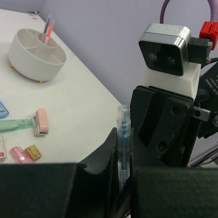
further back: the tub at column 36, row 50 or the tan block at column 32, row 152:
the tub
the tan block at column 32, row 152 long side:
34mm
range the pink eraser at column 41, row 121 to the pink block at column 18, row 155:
92mm
